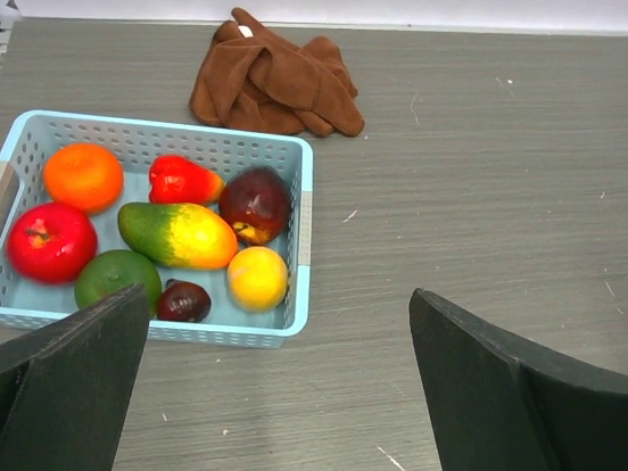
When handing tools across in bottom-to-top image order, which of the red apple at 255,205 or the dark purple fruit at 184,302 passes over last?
the red apple

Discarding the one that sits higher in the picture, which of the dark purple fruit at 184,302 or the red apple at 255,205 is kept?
the dark purple fruit

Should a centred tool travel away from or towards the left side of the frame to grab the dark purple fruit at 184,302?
towards

